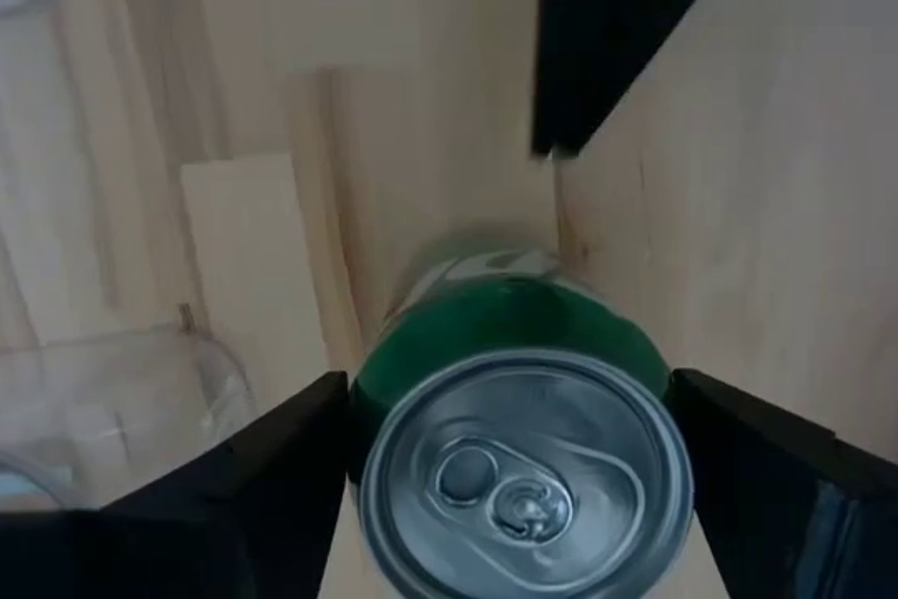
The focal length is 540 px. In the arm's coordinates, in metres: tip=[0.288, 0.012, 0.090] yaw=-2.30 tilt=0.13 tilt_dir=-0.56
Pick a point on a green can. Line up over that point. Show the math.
Green can: at (521, 476)
Spot straight below the gripper: (499, 398)
Error right in the image ~ 0.003 m
Error up in the image ~ -0.003 m
Image right, in the arm's axes = (cos(yaw), sin(yaw)) = (cos(-2.30), sin(-2.30)) = (-0.666, -0.746)
Image up, in the arm's axes = (-sin(yaw), cos(yaw)) = (0.746, -0.666)
Move = error right * image right + error up * image up = 0.003 * (-0.666, -0.746) + (-0.003) * (0.746, -0.666) = (-0.004, 0.000) m
Goal = tip + move = (0.288, 0.012) + (-0.004, 0.000) = (0.284, 0.012) m
Length of the move = sqrt((-0.004)**2 + 0.000**2) = 0.004 m
Lined up before the move (within 0.02 m)? 0.004 < 0.02, so yes
